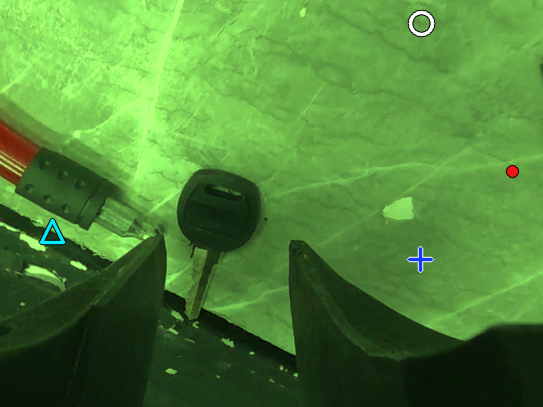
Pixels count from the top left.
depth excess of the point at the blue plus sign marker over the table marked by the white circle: 34 millimeters
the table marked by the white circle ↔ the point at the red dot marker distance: 54 millimeters
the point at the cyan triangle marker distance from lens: 163 millimeters
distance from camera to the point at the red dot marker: 145 millimeters
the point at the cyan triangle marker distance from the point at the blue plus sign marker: 130 millimeters
